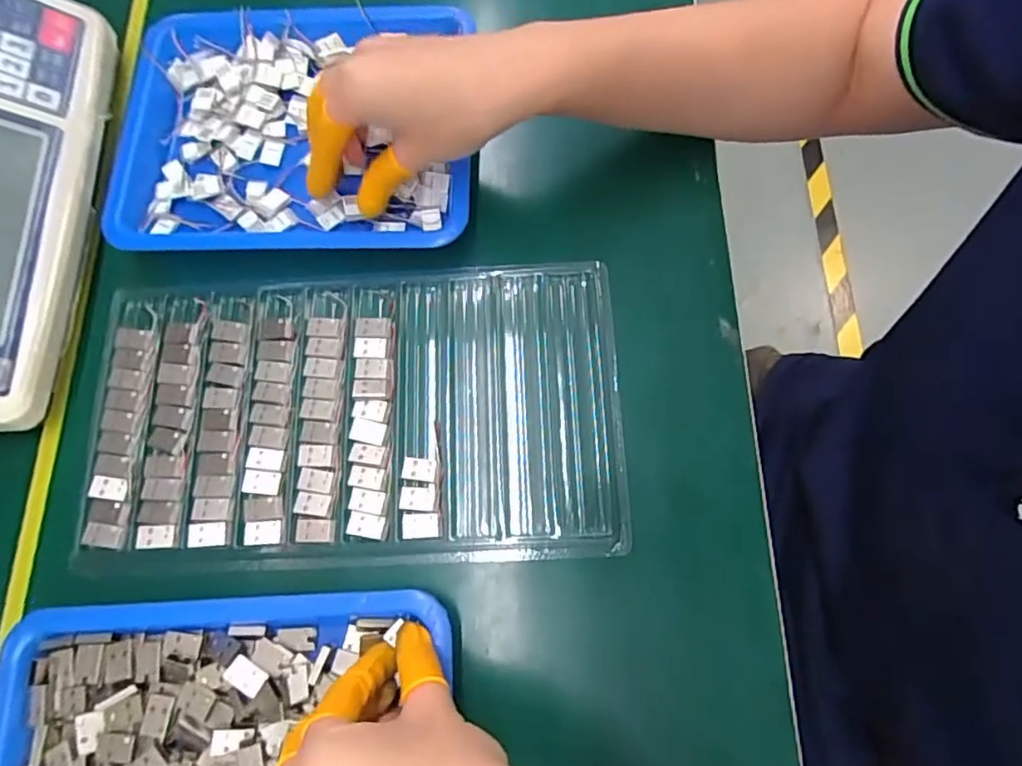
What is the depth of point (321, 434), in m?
0.32
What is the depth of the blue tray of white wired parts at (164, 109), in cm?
37.0
